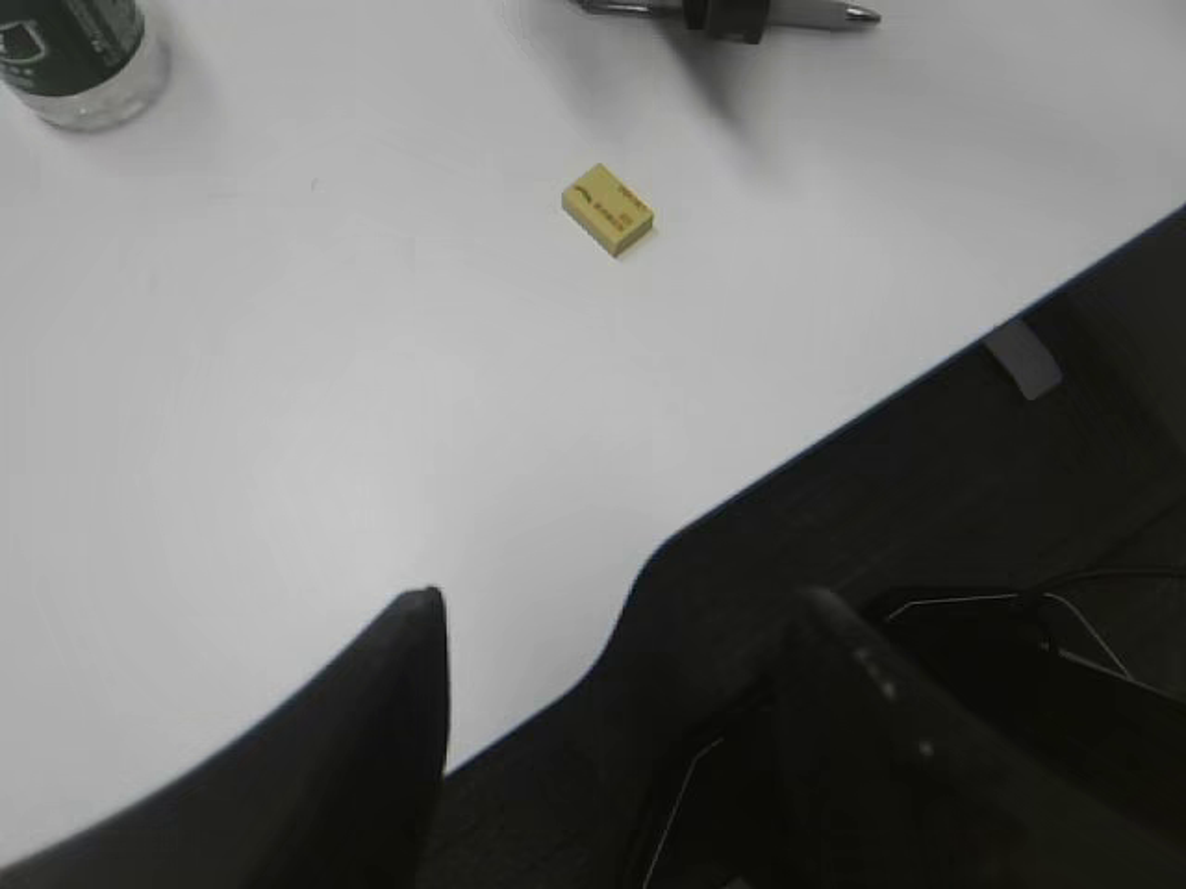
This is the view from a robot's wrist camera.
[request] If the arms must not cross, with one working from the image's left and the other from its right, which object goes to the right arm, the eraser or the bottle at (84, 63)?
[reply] the eraser
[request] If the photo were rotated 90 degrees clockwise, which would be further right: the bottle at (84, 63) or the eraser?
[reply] the bottle
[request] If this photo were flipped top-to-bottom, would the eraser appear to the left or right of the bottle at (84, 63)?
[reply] right
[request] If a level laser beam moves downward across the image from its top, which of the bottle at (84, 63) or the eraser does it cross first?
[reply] the bottle
